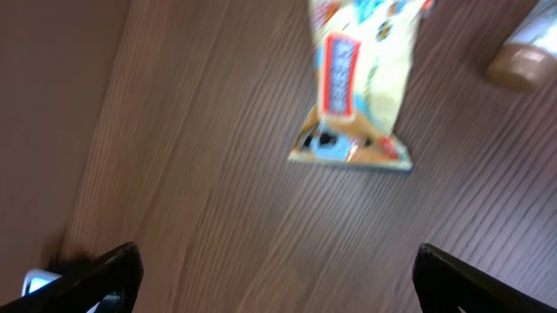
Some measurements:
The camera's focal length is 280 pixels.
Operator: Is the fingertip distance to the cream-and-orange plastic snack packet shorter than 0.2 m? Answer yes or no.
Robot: no
